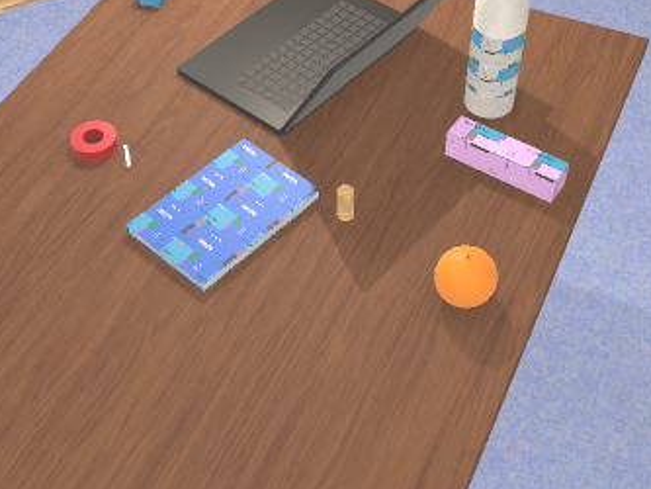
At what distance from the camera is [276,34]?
1640 millimetres

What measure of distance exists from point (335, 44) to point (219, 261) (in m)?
0.481

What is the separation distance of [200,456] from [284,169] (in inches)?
18.11

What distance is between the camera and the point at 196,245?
4.419ft

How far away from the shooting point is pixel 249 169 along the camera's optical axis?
1.437m

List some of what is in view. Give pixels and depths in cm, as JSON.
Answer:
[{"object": "book", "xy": [223, 214], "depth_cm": 138.2}, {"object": "laptop", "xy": [305, 45], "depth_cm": 161.8}]

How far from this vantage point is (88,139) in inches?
59.25

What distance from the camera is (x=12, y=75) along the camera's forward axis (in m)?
2.557

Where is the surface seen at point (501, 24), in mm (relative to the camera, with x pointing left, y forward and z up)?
(-244, 1384, 307)

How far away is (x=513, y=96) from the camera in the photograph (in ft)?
4.952

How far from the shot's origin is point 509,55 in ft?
4.686

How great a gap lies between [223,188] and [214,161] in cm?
5.8

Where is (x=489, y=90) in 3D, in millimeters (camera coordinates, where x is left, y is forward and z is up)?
(-244, 1478, 229)

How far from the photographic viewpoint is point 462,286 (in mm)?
1240

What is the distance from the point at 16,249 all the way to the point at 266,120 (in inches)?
16.31
